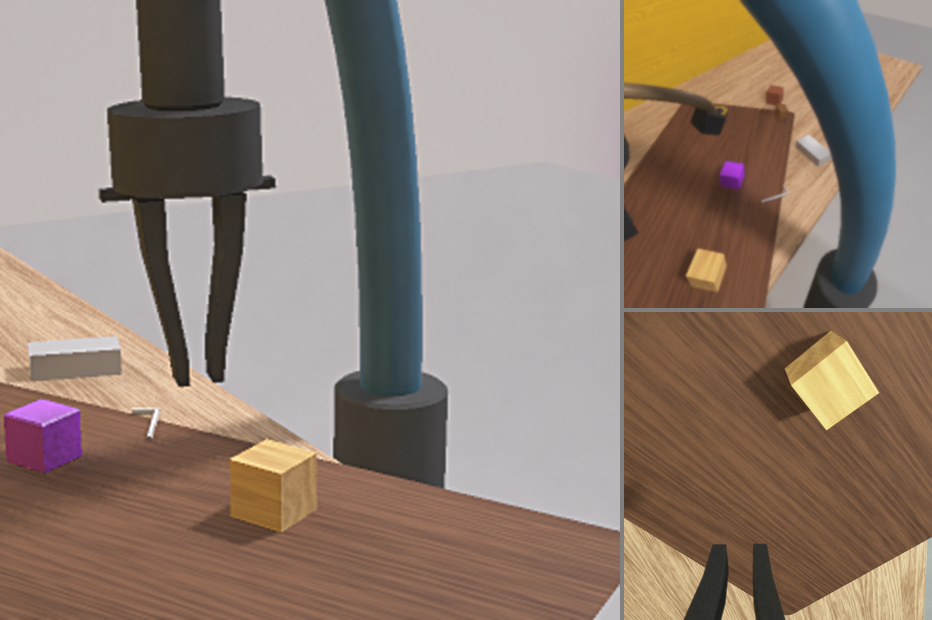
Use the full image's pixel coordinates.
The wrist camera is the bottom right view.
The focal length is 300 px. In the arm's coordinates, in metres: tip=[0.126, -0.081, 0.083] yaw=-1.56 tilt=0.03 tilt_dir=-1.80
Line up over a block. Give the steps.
Block: pixel (830, 380)
Where the gripper would land: (744, 445)
Error right in the picture ≈ 0.057 m
Error up in the picture ≈ 0.066 m
Picture right, in the arm's axes = (cos(yaw), sin(yaw)) = (cos(-1.56), sin(-1.56)) = (0.011, -1.000)
Picture up, in the arm's axes = (-sin(yaw), cos(yaw)) = (1.000, 0.011)
Move = error right × picture right + error up × picture up = 0.057 × (0.011, -1.000) + 0.066 × (1.000, 0.011) = (0.067, -0.056) m
New position = tip + move = (0.126, -0.081) + (0.067, -0.056) = (0.193, -0.137) m
Distance to move = √(0.067² + (-0.056)²) = 0.087 m
Lined up already (within 0.02 m)? 0.087 ≥ 0.02, so no
